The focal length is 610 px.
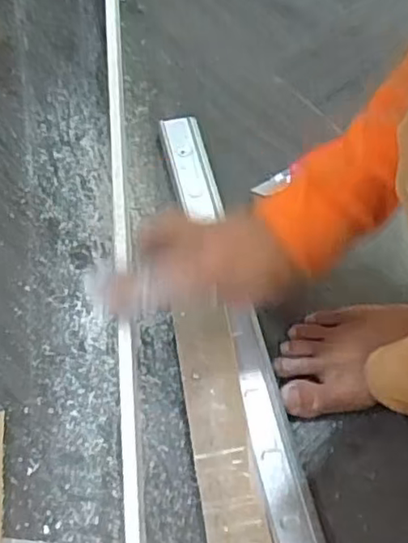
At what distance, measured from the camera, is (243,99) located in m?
0.690

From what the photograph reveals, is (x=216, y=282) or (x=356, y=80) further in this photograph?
(x=356, y=80)

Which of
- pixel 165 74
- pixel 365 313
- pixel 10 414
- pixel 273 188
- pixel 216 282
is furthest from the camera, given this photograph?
pixel 165 74

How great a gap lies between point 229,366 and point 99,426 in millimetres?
120

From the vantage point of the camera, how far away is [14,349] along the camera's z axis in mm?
525

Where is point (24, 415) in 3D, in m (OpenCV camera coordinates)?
(-0.150, 0.121, 0.497)

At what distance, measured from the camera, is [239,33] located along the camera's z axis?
0.755 metres

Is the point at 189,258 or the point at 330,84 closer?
the point at 189,258

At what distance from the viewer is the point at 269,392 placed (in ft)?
1.661

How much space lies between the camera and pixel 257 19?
2.531 ft

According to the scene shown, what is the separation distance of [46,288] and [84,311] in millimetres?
43

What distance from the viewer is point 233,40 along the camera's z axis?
74.7cm

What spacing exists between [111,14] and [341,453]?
47.5cm

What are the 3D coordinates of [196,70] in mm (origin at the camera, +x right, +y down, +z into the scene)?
(-10, -233, 709)

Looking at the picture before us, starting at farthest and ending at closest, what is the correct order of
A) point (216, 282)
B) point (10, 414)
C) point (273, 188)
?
point (273, 188)
point (10, 414)
point (216, 282)

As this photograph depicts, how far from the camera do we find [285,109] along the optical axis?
687 millimetres

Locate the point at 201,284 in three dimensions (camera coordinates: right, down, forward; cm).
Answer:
(-0.2, 1.0, 44.4)

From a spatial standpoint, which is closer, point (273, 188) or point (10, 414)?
point (10, 414)

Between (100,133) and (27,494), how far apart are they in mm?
371

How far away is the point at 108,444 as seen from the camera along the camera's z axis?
495 millimetres

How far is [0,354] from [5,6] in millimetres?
447

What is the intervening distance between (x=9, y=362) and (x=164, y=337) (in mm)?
138

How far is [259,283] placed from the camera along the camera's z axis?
444 mm
